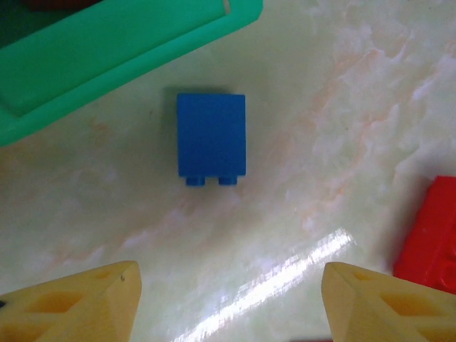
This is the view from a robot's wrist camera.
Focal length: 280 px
Prompt: With pixel x growing to the right, is the gripper's x-coordinate smaller or larger than the red lego at (431, 228)'s in the camera image?
Response: Smaller

Prompt: Which edge should a side-to-side scan start from, right or left, if the red lego at (431, 228) is meant to come after the blue lego at (211, 137)?
Response: Left

Prompt: Suppose the green bin at (107, 57) moved straight down the image without any sideways drift. Would it end up in the right half of the frame?
Response: No

